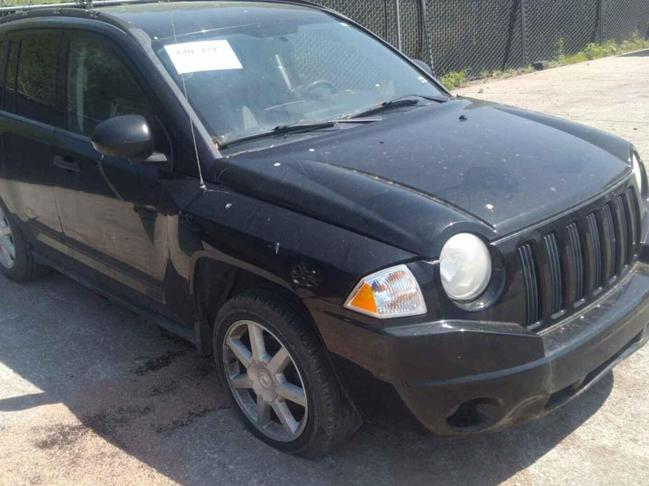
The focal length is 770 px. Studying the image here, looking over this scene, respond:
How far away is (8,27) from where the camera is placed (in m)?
4.99

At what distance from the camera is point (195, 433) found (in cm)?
354

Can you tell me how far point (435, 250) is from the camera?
2.69 metres

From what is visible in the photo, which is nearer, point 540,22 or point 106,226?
point 106,226

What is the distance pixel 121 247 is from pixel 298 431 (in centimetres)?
145

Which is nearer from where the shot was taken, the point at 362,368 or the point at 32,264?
the point at 362,368

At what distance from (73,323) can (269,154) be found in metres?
2.18

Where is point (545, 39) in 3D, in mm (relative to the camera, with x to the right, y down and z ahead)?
(4437, -4109, 15768)

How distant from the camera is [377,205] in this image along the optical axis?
2868mm

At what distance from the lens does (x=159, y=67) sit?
361 centimetres

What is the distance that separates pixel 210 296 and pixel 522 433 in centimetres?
152

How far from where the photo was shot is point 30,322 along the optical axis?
4.89 metres

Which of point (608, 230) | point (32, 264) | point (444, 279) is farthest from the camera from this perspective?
point (32, 264)

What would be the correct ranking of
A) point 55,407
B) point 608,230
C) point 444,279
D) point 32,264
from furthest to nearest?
point 32,264, point 55,407, point 608,230, point 444,279

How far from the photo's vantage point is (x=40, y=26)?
456 centimetres

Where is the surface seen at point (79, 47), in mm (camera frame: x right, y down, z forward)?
(-1327, -1060, 4116)

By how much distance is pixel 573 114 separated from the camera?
10.3 metres

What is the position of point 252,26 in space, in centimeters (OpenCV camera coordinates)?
(-38, -115, 406)

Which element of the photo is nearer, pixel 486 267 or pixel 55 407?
pixel 486 267

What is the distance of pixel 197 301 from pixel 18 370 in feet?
4.66

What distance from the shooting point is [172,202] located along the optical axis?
3.46 m

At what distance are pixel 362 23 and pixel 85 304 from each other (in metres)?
7.73

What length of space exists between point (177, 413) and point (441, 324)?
1627mm
